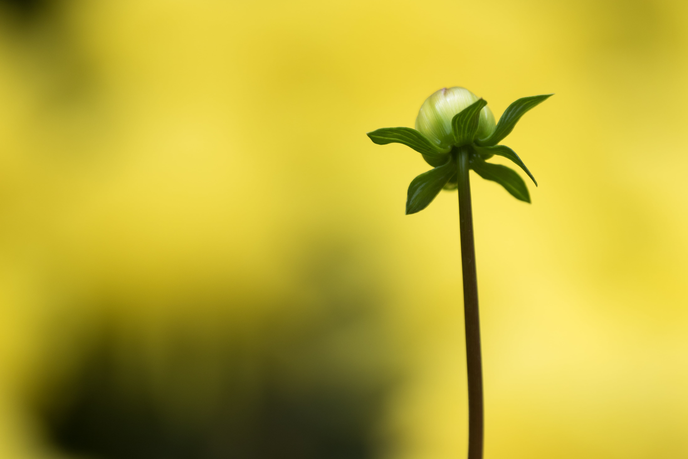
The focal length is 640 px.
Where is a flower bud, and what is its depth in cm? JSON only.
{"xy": [446, 111], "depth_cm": 11.6}
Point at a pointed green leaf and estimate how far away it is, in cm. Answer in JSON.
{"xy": [408, 140], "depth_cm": 11.7}
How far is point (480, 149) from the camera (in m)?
0.12
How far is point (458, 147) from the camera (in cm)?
11.7
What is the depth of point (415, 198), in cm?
11.9
